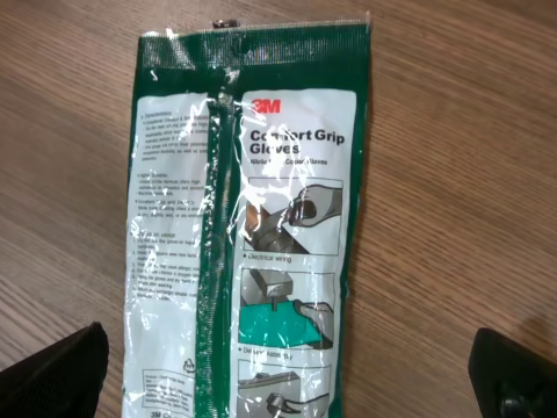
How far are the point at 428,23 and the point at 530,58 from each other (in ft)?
0.18

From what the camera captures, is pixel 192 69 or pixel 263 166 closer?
pixel 263 166

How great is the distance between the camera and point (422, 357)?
198mm

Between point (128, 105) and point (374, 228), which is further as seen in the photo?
point (128, 105)

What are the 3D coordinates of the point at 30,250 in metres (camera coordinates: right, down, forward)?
(-0.162, 0.027, 0.249)

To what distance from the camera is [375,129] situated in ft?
0.67

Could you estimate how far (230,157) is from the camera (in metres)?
0.20

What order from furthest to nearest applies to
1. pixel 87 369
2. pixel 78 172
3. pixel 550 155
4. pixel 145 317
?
pixel 78 172
pixel 145 317
pixel 550 155
pixel 87 369

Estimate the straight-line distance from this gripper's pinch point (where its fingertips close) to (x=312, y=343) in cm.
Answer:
9.8

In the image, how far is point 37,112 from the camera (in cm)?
24.8

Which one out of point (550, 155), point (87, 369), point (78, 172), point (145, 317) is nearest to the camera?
point (87, 369)

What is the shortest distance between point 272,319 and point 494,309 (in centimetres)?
11.5

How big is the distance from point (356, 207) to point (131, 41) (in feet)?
0.56

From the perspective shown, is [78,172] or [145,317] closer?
[145,317]

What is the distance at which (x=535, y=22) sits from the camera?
187 millimetres

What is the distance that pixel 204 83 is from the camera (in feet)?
0.70

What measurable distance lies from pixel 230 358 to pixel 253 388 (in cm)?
1.9

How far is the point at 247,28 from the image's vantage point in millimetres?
215

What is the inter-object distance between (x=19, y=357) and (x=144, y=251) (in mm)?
125

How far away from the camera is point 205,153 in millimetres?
207

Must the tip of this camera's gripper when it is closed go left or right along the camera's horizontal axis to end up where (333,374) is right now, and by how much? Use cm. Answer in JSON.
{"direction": "right", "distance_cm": 2.6}

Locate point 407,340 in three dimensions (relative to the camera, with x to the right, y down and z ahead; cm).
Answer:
(7.0, 7.1, 20.0)

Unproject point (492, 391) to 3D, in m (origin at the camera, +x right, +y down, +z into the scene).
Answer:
(0.049, 0.042, 0.084)

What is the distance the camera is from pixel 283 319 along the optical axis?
0.620ft

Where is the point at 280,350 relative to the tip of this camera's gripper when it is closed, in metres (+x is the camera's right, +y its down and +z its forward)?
(-0.001, 0.036, 0.094)

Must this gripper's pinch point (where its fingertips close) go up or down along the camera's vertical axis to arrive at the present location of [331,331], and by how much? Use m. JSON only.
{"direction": "down", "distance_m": 0.027}

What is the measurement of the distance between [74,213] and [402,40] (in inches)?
8.71
